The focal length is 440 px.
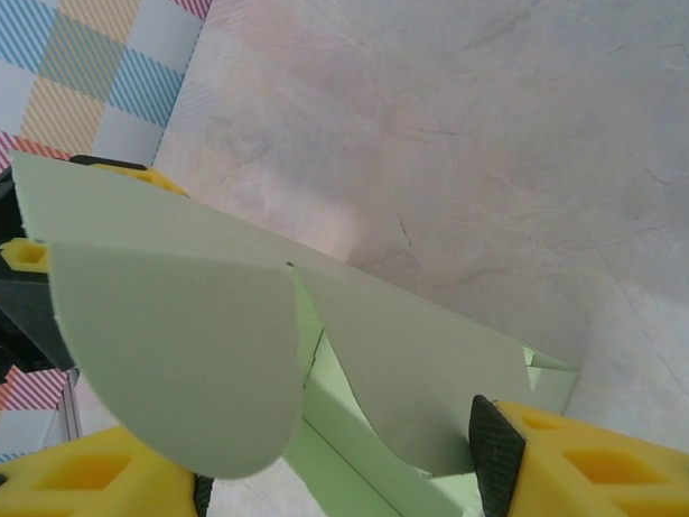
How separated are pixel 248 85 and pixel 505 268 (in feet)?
1.18

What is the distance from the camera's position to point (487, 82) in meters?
0.23

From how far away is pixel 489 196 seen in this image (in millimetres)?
218

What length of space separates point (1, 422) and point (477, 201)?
0.85 meters

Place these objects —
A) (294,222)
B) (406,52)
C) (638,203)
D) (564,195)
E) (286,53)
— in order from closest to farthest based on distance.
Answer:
(638,203), (564,195), (406,52), (294,222), (286,53)

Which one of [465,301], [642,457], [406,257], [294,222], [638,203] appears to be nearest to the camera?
[642,457]

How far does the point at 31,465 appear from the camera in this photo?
0.07 metres

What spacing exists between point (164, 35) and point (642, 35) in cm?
65.0

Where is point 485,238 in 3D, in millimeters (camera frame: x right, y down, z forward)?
(68, -10, 214)

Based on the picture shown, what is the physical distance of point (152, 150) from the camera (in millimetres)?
693

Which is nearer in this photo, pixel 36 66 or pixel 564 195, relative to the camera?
pixel 564 195

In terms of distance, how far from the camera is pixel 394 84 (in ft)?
0.94

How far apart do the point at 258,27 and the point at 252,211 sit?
0.23m

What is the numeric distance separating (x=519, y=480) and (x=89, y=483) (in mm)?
69

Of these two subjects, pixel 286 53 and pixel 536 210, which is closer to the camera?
pixel 536 210

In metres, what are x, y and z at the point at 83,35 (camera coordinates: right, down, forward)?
(-0.356, -0.304, 0.590)

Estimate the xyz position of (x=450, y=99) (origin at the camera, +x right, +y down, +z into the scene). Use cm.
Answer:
(6.0, -9.0, 25.0)

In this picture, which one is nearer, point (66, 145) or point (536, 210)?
point (536, 210)

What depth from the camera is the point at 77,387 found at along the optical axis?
0.67 m

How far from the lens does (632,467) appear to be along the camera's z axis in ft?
0.21

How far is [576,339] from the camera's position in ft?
0.57

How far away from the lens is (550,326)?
0.18 meters

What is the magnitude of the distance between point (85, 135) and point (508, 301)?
2.158 ft
